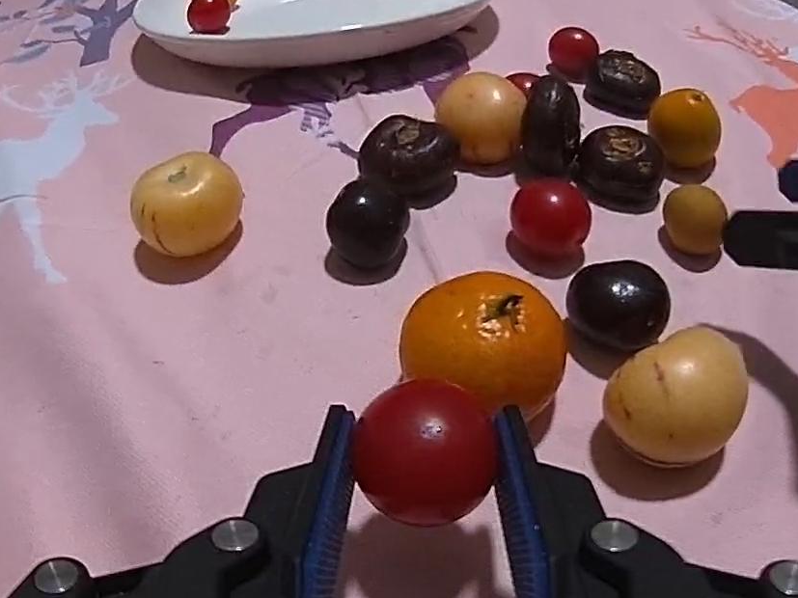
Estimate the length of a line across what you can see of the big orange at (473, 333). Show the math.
True span ≈ 4.4 cm
Edges: (408, 309), (564, 367)
Apparent span = √((564 − 408)² + (367 − 309)²) = 166 px
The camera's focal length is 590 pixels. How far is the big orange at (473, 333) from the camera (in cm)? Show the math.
Distance = focal length × true span / apparent span = 590 × 4.4 / 166 = 15.6 cm
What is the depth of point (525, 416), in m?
0.152
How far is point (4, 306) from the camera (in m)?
0.187
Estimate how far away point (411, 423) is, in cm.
11.0
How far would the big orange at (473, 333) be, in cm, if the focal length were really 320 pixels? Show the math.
Distance = focal length × true span / apparent span = 320 × 4.4 / 166 = 8.5 cm
